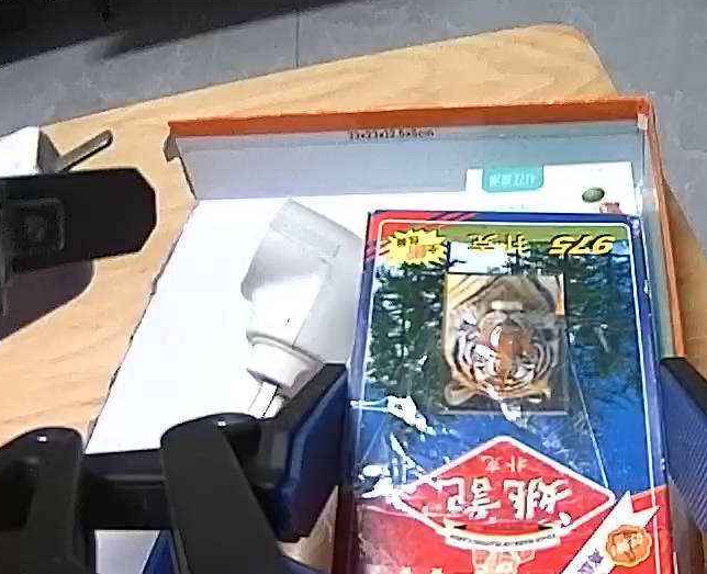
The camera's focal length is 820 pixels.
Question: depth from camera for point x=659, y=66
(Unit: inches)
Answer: 40.7

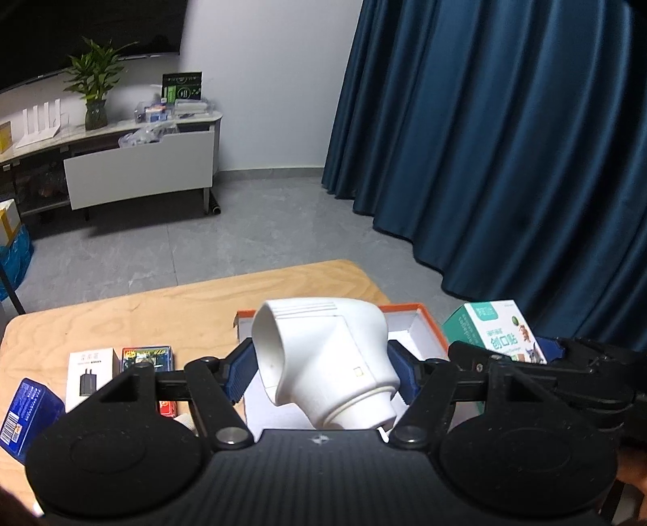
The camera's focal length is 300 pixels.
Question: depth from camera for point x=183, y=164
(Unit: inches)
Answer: 38.1

